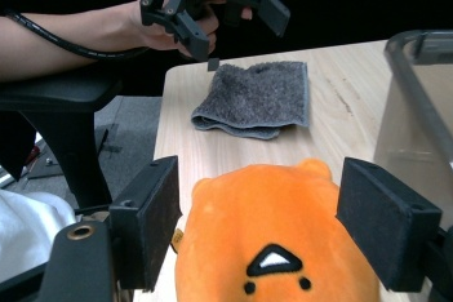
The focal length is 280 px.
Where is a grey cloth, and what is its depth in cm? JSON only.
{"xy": [256, 102], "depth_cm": 37.2}
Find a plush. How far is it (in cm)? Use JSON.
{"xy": [269, 254], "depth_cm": 14.1}
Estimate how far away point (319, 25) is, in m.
1.056
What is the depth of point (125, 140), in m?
1.453
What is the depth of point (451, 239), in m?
0.062
